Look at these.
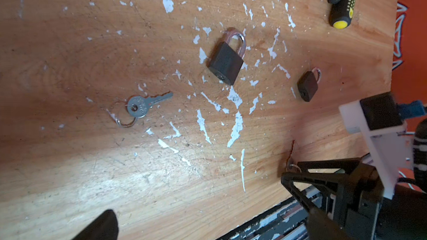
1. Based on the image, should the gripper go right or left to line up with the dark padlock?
right
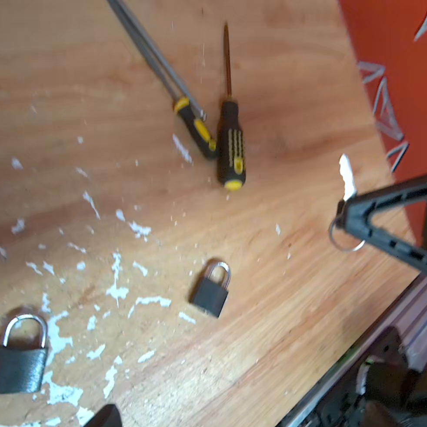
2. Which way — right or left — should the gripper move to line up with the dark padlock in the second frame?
left
